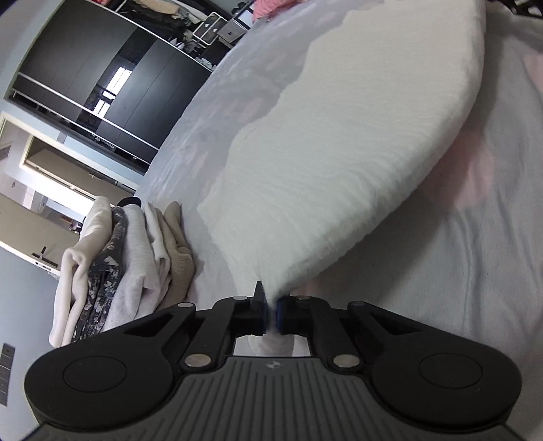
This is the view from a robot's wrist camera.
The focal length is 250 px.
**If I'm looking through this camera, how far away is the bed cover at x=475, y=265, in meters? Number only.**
0.113

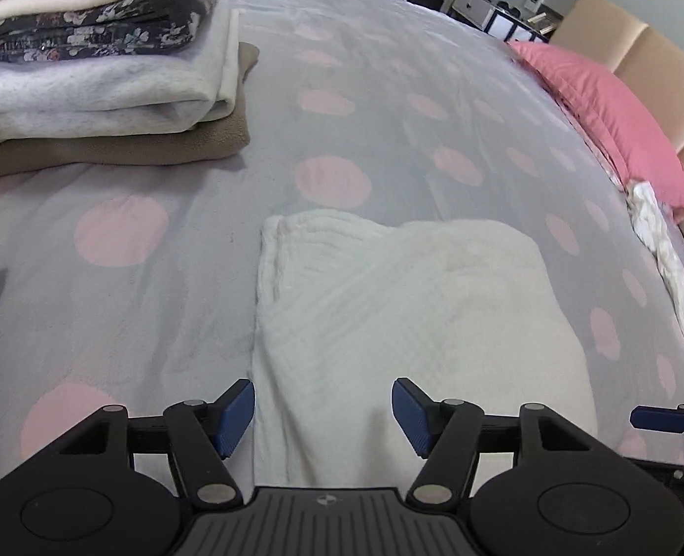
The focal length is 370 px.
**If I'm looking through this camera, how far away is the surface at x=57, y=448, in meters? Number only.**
0.061

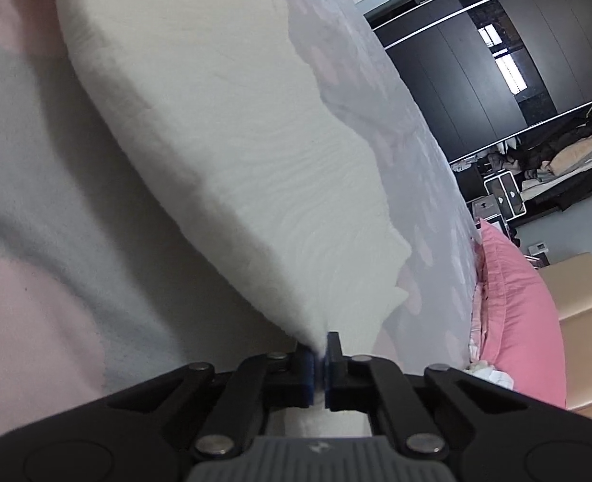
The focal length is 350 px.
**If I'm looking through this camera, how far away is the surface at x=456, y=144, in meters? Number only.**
2.237

